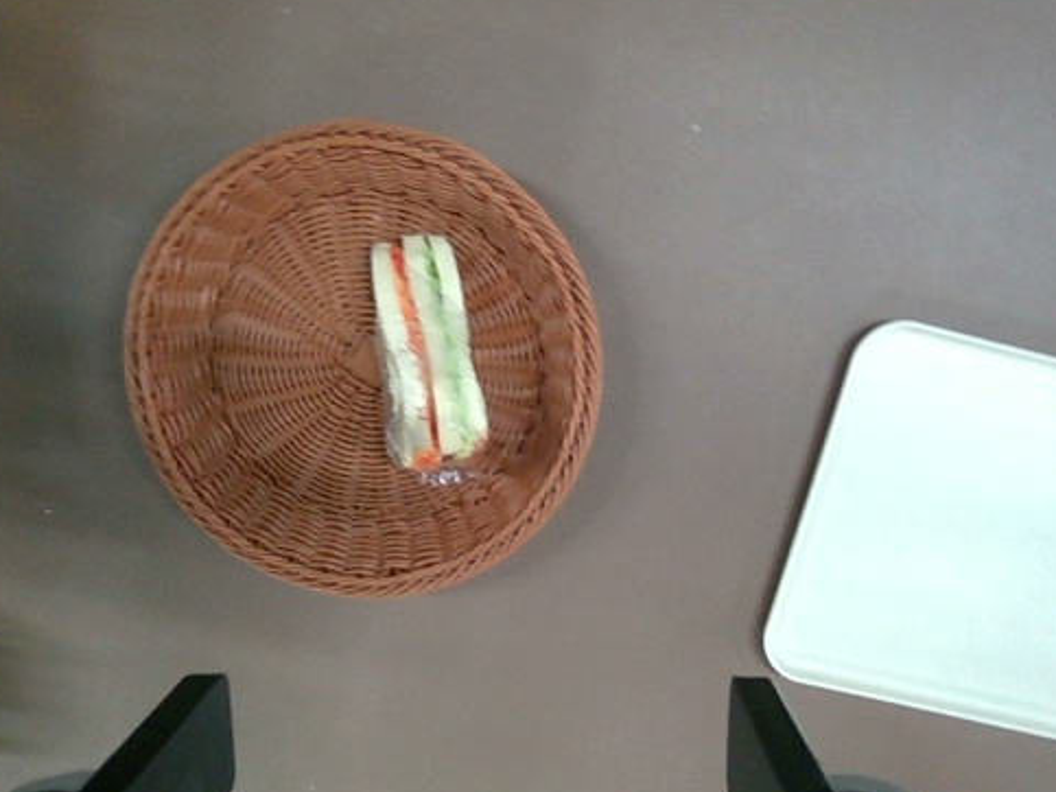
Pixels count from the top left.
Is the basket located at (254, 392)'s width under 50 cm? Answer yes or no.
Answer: yes
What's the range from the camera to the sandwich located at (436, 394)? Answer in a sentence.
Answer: The depth is 52.3 cm.
